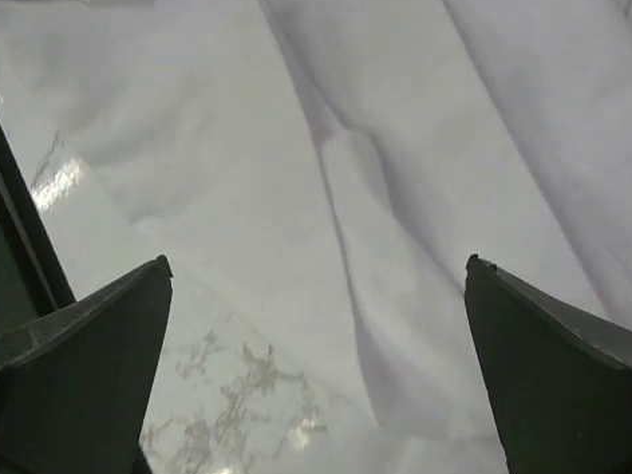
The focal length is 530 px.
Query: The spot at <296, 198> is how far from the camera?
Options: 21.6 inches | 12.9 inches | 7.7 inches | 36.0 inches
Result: 12.9 inches
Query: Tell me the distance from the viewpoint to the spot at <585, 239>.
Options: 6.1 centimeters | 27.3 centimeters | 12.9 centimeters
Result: 27.3 centimeters
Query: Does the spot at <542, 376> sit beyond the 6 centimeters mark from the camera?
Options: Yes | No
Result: Yes
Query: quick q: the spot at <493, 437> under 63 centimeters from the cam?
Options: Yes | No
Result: Yes
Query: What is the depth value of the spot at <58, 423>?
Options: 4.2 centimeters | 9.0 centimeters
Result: 9.0 centimeters
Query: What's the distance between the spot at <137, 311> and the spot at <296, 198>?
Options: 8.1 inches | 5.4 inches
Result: 8.1 inches
